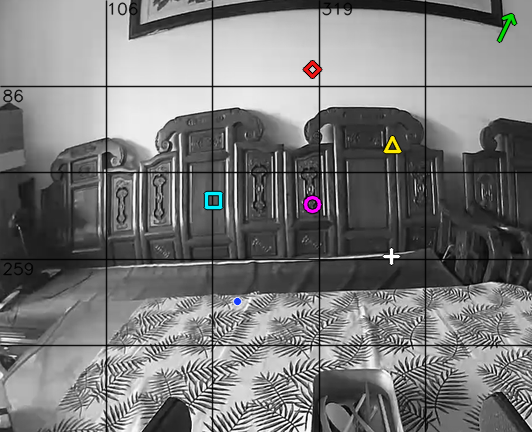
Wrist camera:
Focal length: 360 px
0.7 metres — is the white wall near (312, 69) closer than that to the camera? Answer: No
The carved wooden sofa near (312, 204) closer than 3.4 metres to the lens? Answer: Yes
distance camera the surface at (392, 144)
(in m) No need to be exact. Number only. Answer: 1.5
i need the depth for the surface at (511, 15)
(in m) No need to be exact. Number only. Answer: 1.3
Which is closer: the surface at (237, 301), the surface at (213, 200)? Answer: surface at (237, 301)
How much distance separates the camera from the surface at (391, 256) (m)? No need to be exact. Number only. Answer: 1.4
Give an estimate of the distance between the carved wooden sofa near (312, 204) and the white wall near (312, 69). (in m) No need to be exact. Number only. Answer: 0.6
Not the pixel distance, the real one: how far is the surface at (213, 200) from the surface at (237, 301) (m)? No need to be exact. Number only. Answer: 0.8
